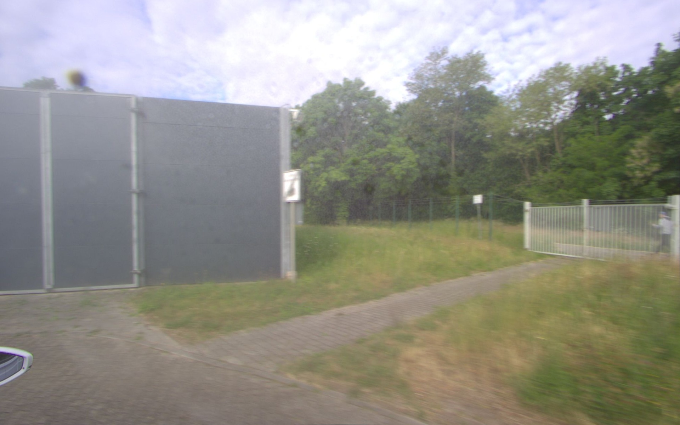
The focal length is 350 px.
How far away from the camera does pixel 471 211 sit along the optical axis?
43.1 meters

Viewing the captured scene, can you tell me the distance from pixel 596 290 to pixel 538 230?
920 centimetres

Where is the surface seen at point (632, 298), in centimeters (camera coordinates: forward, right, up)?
(503, 422, -111)

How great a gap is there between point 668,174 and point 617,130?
443 inches

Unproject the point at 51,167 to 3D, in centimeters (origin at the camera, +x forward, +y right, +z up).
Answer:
(658, -546, 93)

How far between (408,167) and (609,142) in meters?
13.4

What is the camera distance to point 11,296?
6.30 meters

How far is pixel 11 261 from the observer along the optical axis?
649 centimetres

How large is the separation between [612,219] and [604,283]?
694 cm

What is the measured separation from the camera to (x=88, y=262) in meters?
6.73

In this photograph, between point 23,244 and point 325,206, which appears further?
point 325,206

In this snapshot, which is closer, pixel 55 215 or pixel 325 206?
pixel 55 215

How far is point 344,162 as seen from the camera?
31665mm

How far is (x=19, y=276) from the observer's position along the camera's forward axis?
649 centimetres

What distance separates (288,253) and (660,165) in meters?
21.1

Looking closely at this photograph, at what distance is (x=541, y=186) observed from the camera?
88.6 feet

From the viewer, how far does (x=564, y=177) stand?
79.2 ft

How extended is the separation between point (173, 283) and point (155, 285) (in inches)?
13.2

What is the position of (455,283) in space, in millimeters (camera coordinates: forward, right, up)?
(7851, 2593, -1402)

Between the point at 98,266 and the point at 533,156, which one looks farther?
the point at 533,156

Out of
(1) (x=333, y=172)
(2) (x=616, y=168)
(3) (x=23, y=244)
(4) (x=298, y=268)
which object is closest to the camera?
(3) (x=23, y=244)

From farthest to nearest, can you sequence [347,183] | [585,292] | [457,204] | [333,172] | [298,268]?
[457,204]
[347,183]
[333,172]
[298,268]
[585,292]

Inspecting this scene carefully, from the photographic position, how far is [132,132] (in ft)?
22.6
